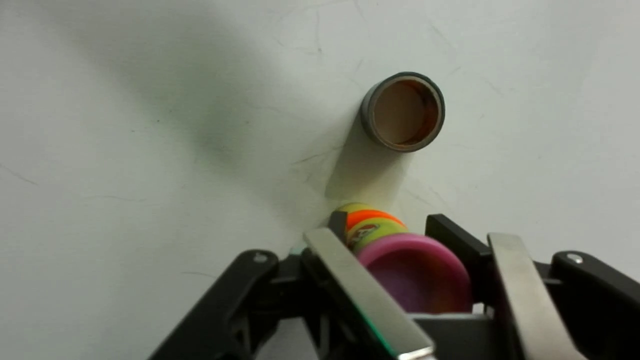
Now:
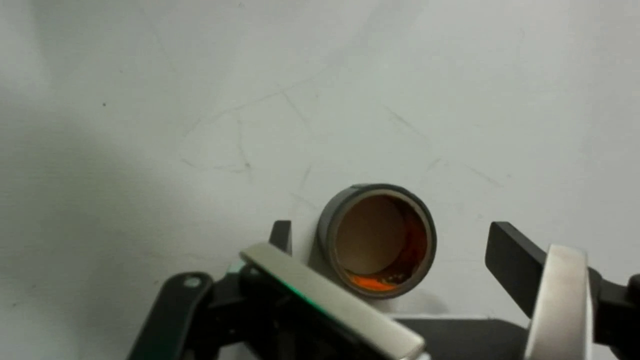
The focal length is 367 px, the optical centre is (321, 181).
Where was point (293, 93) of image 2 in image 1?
[359, 0]
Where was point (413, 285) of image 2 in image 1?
[423, 146]
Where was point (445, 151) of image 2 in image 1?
[465, 61]
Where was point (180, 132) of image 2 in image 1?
[276, 18]
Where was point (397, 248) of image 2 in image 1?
[416, 128]
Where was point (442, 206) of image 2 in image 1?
[455, 102]
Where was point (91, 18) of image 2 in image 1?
out of view
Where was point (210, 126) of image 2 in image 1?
[297, 16]
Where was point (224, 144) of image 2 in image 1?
[305, 32]
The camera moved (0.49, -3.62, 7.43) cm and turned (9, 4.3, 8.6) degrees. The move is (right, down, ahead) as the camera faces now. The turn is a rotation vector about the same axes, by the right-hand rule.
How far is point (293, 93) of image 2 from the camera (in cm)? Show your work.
Same point in image 1: (359, 0)
Lens distortion: small
Without the rotation = (359, 0) rotated by (-9, -4.3, -8.6) degrees = (308, 66)
Disparity in y = 66 - 93 = -27 px
Pixels from centre = 66 - 181 = -115 px
Depth = (focal length * move down - pixels from centre * move ahead) / disparity = (367 * (-3.62) - (-115) * 7.43) / (-27) = (-1328.54 - (-854.45)) / (-27) = -474.09 / (-27) = 17.6 cm
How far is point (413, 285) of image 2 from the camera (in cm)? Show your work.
Same point in image 1: (423, 146)
Lens distortion: small
Without the rotation = (423, 146) rotated by (-9, -4.3, -8.6) degrees = (392, 191)
Disparity in y = 191 - 285 = -94 px
Pixels from centre = 191 - 181 = 10 px
Depth = (focal length * move down - pixels from centre * move ahead) / disparity = (367 * (-3.62) - 10 * 7.43) / (-94) = (-1328.54 - 74.3) / (-94) = -1402.84 / (-94) = 14.9 cm
